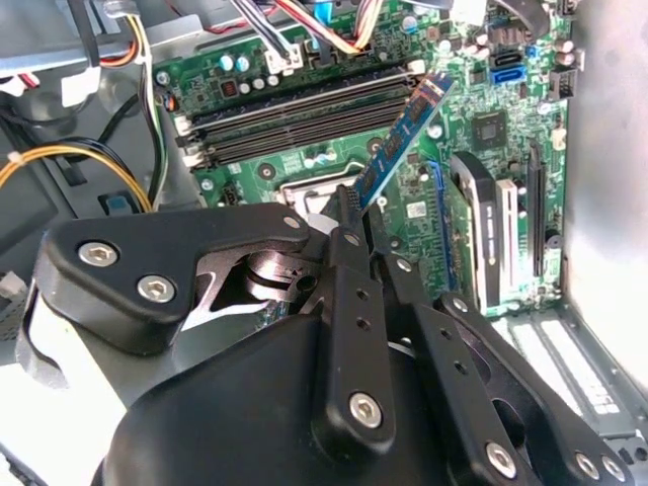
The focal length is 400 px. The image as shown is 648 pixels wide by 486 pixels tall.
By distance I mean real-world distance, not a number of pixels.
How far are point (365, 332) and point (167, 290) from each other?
0.040 m

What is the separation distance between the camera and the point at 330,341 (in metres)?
0.078

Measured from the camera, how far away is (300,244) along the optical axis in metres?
0.118

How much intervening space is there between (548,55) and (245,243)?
0.226 meters

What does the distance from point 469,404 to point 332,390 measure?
0.098ft

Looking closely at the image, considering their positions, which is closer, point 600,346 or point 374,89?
point 374,89

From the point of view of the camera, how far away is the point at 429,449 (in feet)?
0.236

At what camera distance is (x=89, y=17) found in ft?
0.620

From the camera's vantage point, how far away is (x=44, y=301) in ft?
0.240

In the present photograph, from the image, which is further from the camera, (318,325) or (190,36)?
(190,36)

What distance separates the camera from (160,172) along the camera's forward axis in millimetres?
268

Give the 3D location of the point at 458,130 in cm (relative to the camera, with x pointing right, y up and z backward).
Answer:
(8.6, 7.0, -25.5)

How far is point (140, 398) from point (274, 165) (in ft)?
0.736

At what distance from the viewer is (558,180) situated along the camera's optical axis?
26.9cm

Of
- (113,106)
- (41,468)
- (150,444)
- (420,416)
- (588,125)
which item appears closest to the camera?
(150,444)

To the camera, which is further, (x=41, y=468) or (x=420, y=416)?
(x=41, y=468)

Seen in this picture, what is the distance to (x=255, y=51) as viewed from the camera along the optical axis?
0.771 ft

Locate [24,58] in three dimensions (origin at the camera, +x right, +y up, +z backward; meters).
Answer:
(-0.110, 0.067, -0.146)

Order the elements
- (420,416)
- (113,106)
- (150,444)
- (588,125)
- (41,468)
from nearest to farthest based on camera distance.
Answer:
(150,444) → (420,416) → (41,468) → (588,125) → (113,106)

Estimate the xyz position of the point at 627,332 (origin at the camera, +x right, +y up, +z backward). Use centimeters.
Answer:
(18.5, -5.6, -24.1)

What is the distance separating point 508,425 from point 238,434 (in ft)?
0.232

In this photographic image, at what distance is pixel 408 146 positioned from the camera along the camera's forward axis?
15.3cm

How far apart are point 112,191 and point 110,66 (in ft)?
0.355
